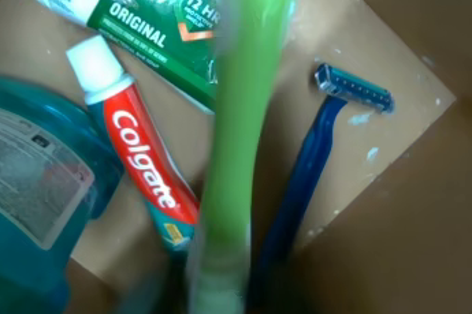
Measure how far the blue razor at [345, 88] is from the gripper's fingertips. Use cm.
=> 12.4
